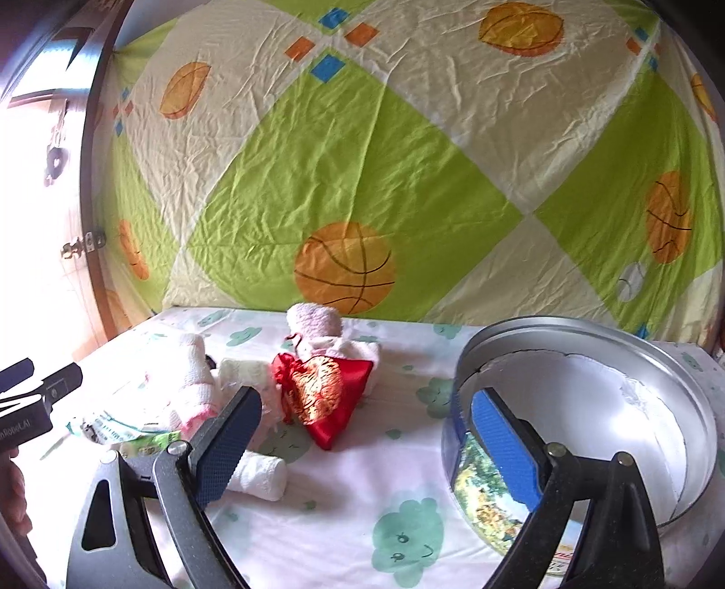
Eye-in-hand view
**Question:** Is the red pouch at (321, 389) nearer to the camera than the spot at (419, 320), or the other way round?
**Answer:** the red pouch at (321, 389)

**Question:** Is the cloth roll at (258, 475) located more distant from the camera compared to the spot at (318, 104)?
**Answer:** no

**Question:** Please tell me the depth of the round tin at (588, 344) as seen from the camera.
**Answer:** approx. 258 mm

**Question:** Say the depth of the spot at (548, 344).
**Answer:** approx. 283 mm

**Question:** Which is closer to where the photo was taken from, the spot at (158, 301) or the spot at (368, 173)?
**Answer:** the spot at (368, 173)

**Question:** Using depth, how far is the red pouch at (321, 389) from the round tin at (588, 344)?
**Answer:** approx. 312 mm

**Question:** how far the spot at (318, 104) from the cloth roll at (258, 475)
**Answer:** approx. 406 mm

